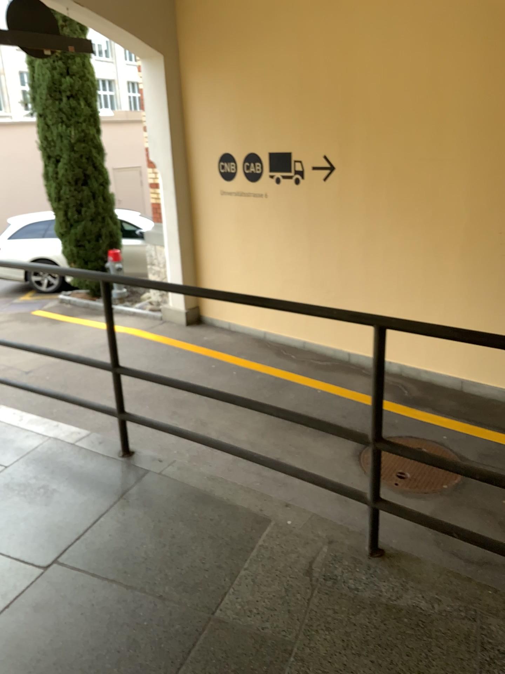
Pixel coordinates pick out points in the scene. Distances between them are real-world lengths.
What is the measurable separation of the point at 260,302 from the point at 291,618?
113cm

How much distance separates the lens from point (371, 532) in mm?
2078

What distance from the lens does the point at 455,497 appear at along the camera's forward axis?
12.7 feet

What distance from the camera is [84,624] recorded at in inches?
73.2

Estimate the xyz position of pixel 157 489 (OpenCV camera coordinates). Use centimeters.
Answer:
(-42, 72, 254)

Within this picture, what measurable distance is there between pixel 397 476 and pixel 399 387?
1084mm

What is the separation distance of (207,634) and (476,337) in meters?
1.26

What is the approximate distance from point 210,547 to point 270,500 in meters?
0.40

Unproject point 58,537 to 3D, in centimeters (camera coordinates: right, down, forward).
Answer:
(-78, 83, 227)

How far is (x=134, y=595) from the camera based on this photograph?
197 centimetres

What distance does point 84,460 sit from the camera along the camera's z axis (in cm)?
281

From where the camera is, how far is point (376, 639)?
176 cm

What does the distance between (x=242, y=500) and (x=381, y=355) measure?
3.36 ft

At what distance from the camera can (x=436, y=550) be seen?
3199 millimetres

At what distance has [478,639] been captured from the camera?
1.76 meters

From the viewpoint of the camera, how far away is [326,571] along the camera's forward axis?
2.04 metres

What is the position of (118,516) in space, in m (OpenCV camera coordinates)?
(-0.56, 0.79, 2.38)
